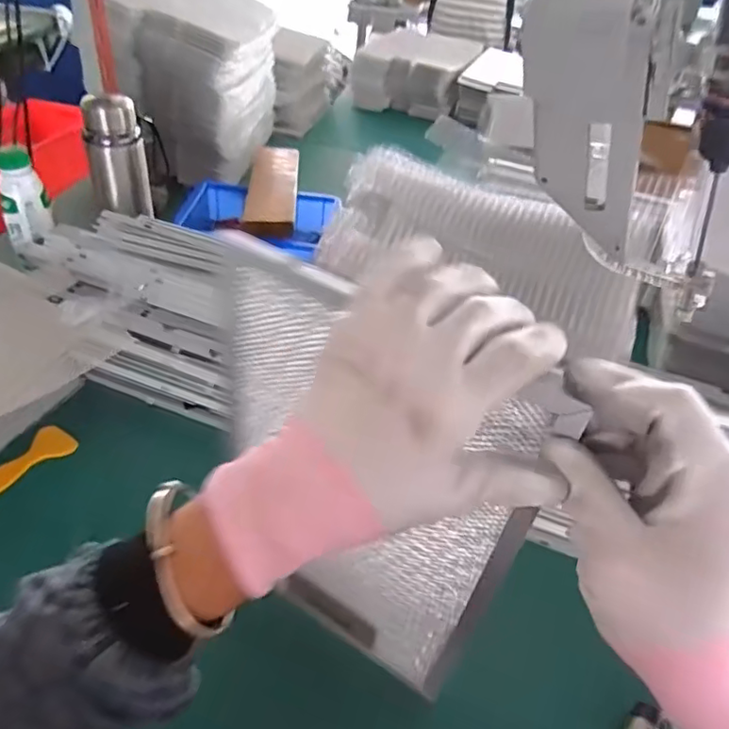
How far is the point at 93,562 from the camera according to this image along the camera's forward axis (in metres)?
0.27

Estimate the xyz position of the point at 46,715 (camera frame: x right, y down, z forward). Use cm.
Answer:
(-13.1, 14.4, 23.9)

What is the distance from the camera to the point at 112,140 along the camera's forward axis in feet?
2.69

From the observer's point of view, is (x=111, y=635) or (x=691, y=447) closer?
(x=691, y=447)

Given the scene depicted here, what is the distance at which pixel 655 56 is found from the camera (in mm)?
323

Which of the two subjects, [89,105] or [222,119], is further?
[222,119]

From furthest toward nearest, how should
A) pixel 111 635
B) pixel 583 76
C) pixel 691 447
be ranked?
pixel 583 76 → pixel 111 635 → pixel 691 447

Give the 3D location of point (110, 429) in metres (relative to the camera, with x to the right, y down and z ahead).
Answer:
(-0.294, 0.075, 0.666)

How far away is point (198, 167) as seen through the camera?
3.729 feet

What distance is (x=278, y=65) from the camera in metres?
1.44

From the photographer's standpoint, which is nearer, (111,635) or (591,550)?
(591,550)

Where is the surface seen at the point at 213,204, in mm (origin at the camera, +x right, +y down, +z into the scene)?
(-278, -295, 1053)

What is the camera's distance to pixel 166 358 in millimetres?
691

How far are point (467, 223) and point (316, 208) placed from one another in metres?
0.39

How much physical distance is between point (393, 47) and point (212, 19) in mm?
616

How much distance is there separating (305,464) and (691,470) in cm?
14.3

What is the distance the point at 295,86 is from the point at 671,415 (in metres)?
1.53

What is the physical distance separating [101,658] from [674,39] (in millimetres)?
414

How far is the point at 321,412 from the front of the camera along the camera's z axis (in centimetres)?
25.1

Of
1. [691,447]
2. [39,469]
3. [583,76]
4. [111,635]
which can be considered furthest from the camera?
[39,469]

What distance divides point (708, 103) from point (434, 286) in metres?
0.21

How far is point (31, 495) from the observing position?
2.047ft

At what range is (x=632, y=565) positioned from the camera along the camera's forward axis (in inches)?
8.08
